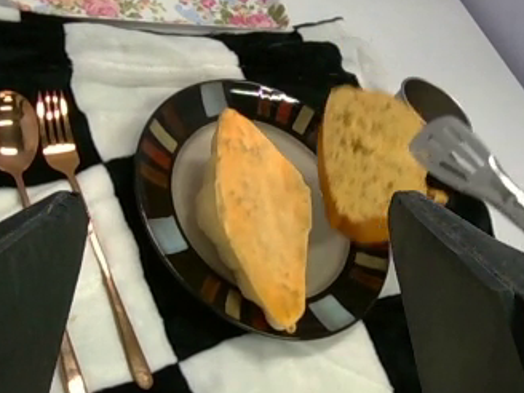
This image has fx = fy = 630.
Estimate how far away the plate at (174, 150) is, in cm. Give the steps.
Actual span ≈ 21.2 cm
Opposite edges: (191, 86), (315, 337)
Apparent span = sqrt((315 - 191)^2 + (337 - 86)^2) = 280 px
Depth = focal length * actual span / apparent span = 630 * 21.2 / 280 = 47.7 cm
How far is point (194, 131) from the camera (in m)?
0.491
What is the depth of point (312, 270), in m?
0.476
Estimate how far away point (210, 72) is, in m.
0.534
